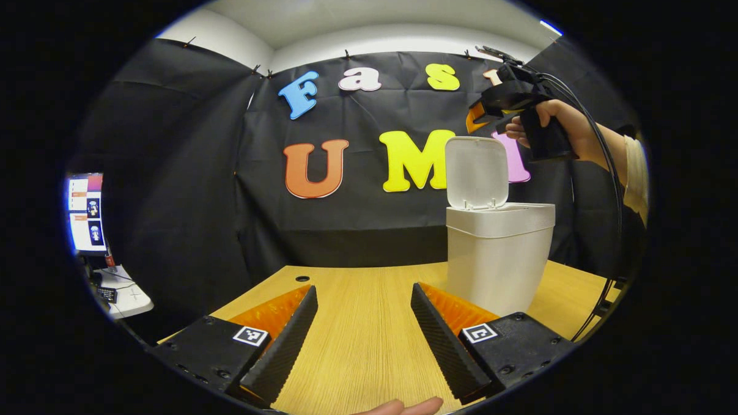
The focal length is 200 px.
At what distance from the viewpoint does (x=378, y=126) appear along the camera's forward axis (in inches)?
30.19

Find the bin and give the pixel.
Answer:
(498, 258)

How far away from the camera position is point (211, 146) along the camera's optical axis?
602 mm

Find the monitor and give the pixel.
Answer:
[87, 212]

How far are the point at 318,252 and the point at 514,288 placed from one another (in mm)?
676

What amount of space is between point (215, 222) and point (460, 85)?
140.0cm

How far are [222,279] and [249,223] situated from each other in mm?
328

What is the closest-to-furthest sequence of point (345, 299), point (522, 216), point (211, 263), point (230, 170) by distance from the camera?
point (522, 216) → point (345, 299) → point (211, 263) → point (230, 170)

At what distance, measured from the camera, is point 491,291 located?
0.243 meters

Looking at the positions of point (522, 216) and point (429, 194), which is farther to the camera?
point (429, 194)

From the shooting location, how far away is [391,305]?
16.46 inches

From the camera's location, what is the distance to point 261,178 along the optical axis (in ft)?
2.534

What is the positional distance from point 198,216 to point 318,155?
0.595 metres

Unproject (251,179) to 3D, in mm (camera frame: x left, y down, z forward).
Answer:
(530, -146, 762)

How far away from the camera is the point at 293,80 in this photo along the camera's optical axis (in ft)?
2.682

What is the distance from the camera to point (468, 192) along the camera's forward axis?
16.27 inches

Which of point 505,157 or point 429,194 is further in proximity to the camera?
point 429,194

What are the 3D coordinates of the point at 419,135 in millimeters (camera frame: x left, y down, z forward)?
(-215, -343, 757)

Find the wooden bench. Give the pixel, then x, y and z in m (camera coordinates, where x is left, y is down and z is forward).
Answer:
(356, 325), at (0.025, 0.277, 0.336)

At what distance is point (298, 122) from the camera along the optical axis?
0.813 meters
